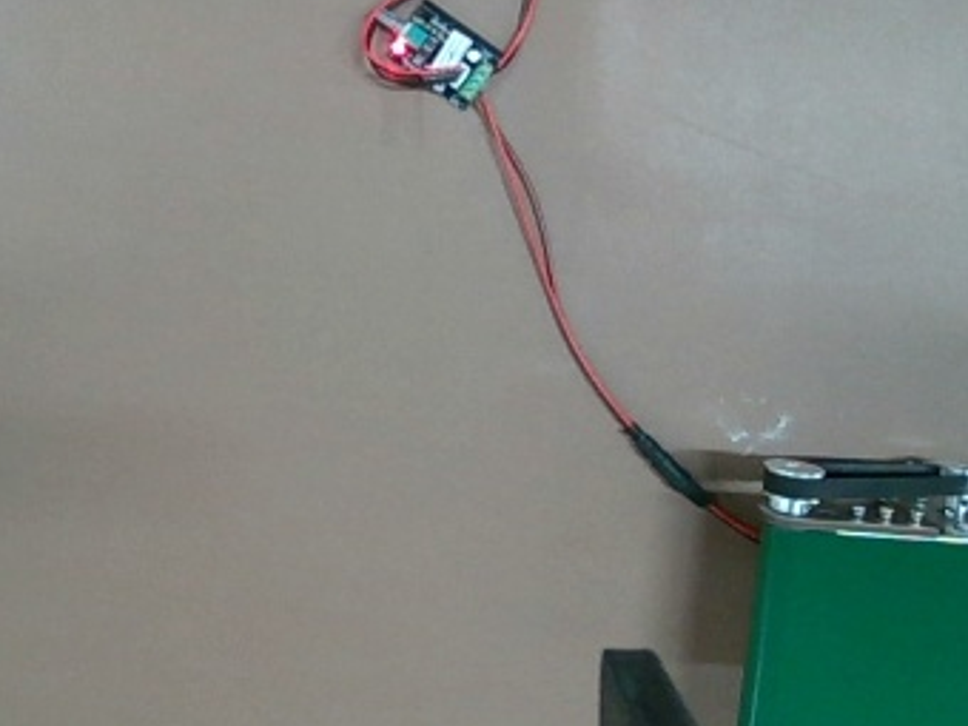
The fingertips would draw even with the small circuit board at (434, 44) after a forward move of 40 centimeters.
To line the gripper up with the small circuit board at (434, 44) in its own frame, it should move 5 centimeters right and 14 centimeters up.
